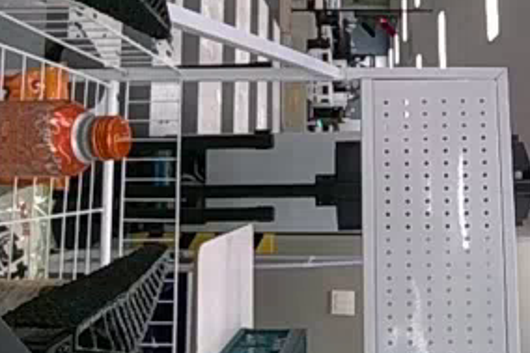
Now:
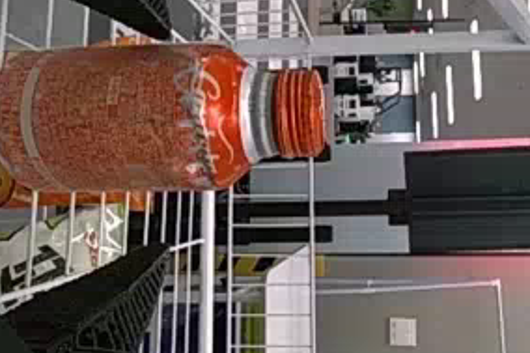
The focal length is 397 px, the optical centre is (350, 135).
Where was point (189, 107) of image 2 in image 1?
[42, 136]
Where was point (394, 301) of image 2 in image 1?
[334, 275]
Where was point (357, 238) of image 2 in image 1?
[306, 218]
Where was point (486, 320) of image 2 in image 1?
hidden
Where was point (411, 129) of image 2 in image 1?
hidden
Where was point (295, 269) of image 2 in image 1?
[235, 244]
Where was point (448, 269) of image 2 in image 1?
hidden
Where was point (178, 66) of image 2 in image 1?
[38, 114]
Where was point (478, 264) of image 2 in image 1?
hidden
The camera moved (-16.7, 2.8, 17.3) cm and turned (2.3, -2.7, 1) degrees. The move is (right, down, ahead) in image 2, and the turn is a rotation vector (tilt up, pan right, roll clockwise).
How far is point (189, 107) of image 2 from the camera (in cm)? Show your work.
In image 1: (42, 136)
Lens distortion: small
Without the rotation = (42, 136) rotated by (-2.3, 2.7, -1) degrees = (71, 157)
Disparity in x = 71 - 189 = -118 px
Pixels from centre = 71 - 350 = -279 px
Depth = (focal length × move right - pixels from centre × move ahead) / disparity = (397 × (-16.7) - (-279) × 17.3) / (-118) = (-6629.9 - (-4826.7)) / (-118) = -1803.2 / (-118) = 15.3 cm
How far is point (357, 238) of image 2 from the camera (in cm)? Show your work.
In image 1: (306, 218)
Lens distortion: small
Without the rotation = (306, 218) rotated by (-2.3, 2.7, -1) degrees = (326, 235)
Disparity in x = 326 - 357 = -31 px
Pixels from centre = 326 - 350 = -24 px
Depth = (focal length × move right - pixels from centre × move ahead) / disparity = (397 × (-16.7) - (-24) × 17.3) / (-31) = (-6629.9 - (-415.2)) / (-31) = -6214.7 / (-31) = 200.5 cm
